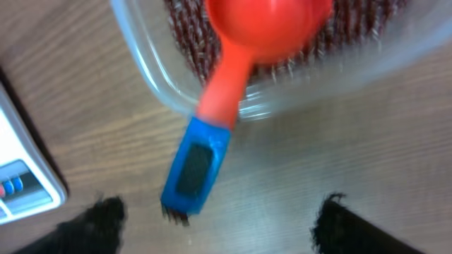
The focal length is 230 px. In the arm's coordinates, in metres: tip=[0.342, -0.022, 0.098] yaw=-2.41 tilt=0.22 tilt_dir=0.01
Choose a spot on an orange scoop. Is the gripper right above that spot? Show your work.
Orange scoop: pixel (265, 28)
Where the gripper would land: (245, 132)
Offset right in the picture ≈ 0.012 m
Offset up in the picture ≈ 0.076 m
Picture right, in the arm's axes = (cos(yaw), sin(yaw)) = (cos(-2.41), sin(-2.41)) = (-0.744, -0.668)
Picture up, in the arm's axes = (-sin(yaw), cos(yaw)) = (0.668, -0.744)
Move = offset right × picture right + offset up × picture up = 0.012 × (-0.744, -0.668) + 0.076 × (0.668, -0.744) = (0.042, -0.065) m
Goal = tip + move = (0.342, -0.022) + (0.042, -0.065) = (0.384, -0.087) m
Distance to move = √(0.042² + (-0.065)²) = 0.077 m
Lined up (within 0.02 m)? 0.077 ≥ 0.02, so no
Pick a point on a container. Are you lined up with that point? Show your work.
Container: pixel (418, 31)
Where the gripper would land: (245, 132)
Offset right in the picture ≈ 0.115 m
Offset up in the picture ≈ 0.080 m
Picture right, in the arm's axes = (cos(yaw), sin(yaw)) = (cos(-2.41), sin(-2.41)) = (-0.744, -0.668)
Picture up, in the arm's axes = (-sin(yaw), cos(yaw)) = (0.668, -0.744)
Move = offset right × picture right + offset up × picture up = 0.115 × (-0.744, -0.668) + 0.080 × (0.668, -0.744) = (-0.032, -0.136) m
Goal = tip + move = (0.342, -0.022) + (-0.032, -0.136) = (0.310, -0.158) m
Distance to move = √((-0.032)² + (-0.136)²) = 0.140 m
Lined up (within 0.02 m)? 0.140 ≥ 0.02, so no
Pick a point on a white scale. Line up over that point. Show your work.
White scale: pixel (33, 194)
Where the gripper would land: (245, 132)
Offset right in the picture ≈ -0.220 m
Offset up in the picture ≈ -0.078 m
Picture right, in the arm's axes = (cos(yaw), sin(yaw)) = (cos(-2.41), sin(-2.41)) = (-0.744, -0.668)
Picture up, in the arm's axes = (-sin(yaw), cos(yaw)) = (0.668, -0.744)
Move = offset right × picture right + offset up × picture up = -0.220 × (-0.744, -0.668) + (-0.078) × (0.668, -0.744) = (0.112, 0.205) m
Goal = tip + move = (0.342, -0.022) + (0.112, 0.205) = (0.454, 0.183) m
Distance to move = √(0.112² + 0.205²) = 0.234 m
Lined up before the move (within 0.02 m)? 0.234 ≥ 0.02, so no
